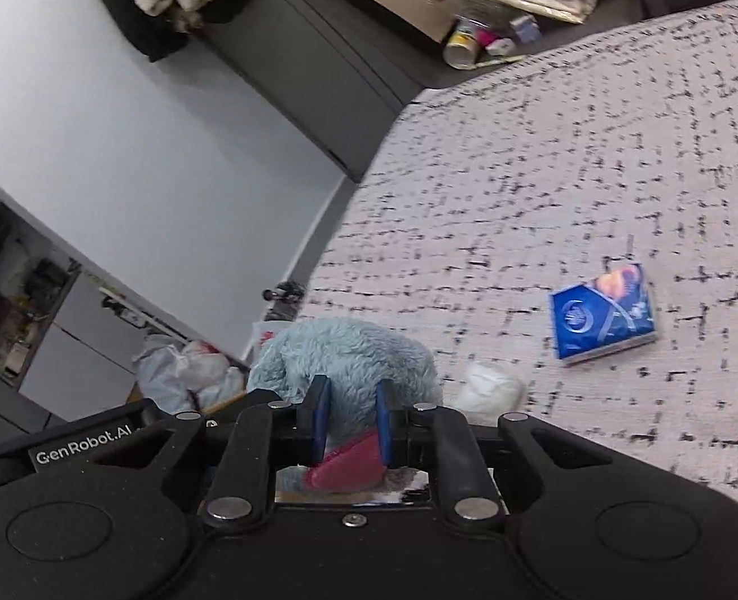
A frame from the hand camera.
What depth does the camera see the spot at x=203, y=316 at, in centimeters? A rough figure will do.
139
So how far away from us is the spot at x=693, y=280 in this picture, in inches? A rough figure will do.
8
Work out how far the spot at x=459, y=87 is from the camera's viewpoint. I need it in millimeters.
591
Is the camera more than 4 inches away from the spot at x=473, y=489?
Nope.
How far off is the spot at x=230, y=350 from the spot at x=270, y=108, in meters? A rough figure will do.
0.96
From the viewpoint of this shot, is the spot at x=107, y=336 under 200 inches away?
Yep.
